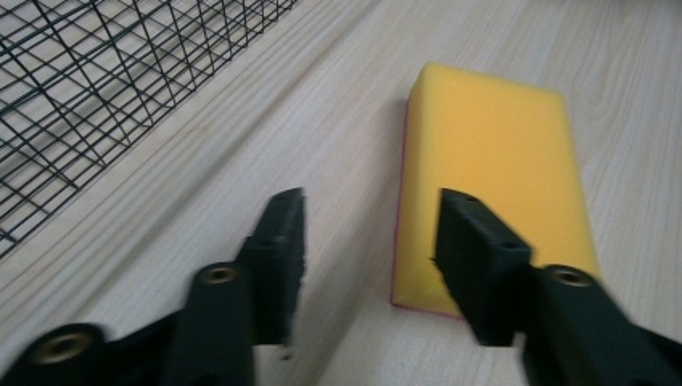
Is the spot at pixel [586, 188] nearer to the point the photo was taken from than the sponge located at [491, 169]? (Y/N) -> N.
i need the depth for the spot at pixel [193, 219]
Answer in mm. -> 143 mm.
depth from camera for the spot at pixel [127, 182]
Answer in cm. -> 14.5 cm.
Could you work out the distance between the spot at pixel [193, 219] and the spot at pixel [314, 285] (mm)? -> 56 mm.
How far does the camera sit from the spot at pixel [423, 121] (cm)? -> 14.9 cm.
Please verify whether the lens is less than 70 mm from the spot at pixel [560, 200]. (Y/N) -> N.
